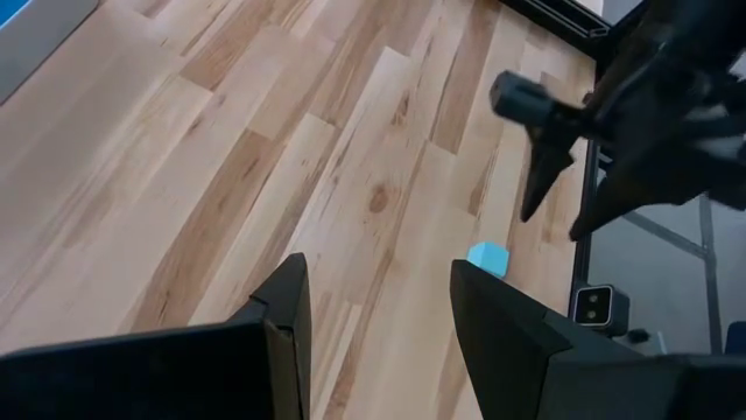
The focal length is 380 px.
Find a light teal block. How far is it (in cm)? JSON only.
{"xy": [487, 257], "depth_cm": 39.2}
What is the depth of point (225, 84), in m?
0.386
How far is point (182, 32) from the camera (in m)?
0.390
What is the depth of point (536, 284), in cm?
43.3
